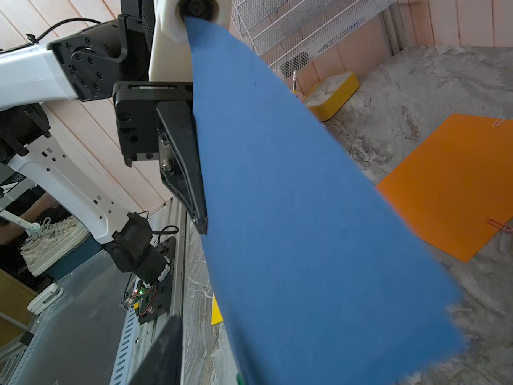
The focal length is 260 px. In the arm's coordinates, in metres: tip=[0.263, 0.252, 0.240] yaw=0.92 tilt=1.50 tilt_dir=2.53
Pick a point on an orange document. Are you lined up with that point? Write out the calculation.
Orange document: pixel (481, 179)
Spot straight below the gripper: below the image
Gap right in the image ≈ 0.227 m
Gap up in the image ≈ 0.225 m
Image right, in the arm's axes = (cos(yaw), sin(yaw)) = (cos(0.92), sin(0.92)) = (0.606, 0.796)
Image up, in the arm's axes = (-sin(yaw), cos(yaw)) = (-0.796, 0.606)
Move = gap right × image right + gap up × image up = 0.227 × (0.606, 0.796) + 0.225 × (-0.796, 0.606) = (-0.042, 0.317) m
Goal = tip + move = (0.263, 0.252) + (-0.042, 0.317) = (0.221, 0.569) m
Distance to move = √((-0.042)² + 0.317²) = 0.320 m
Lined up (within 0.02 m)? 0.320 ≥ 0.02, so no
